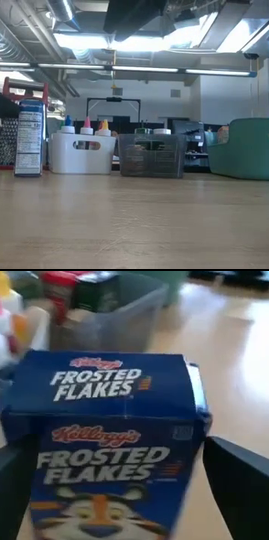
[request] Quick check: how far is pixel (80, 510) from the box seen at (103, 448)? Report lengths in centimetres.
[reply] 4.5
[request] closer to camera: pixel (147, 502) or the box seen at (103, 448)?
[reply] box seen at (103, 448)
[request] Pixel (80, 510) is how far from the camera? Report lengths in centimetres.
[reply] 13.8
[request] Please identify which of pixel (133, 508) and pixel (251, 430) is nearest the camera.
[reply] pixel (133, 508)
